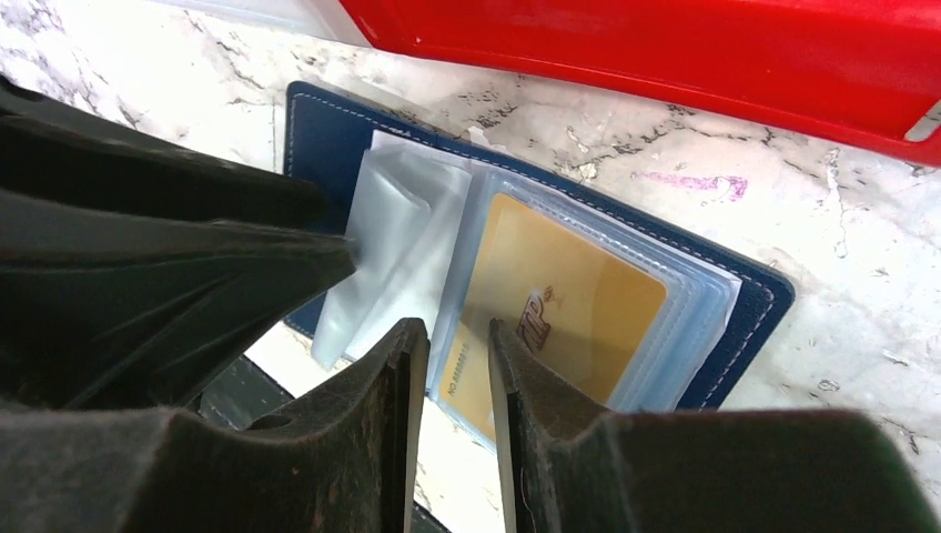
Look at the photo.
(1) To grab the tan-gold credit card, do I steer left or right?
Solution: right
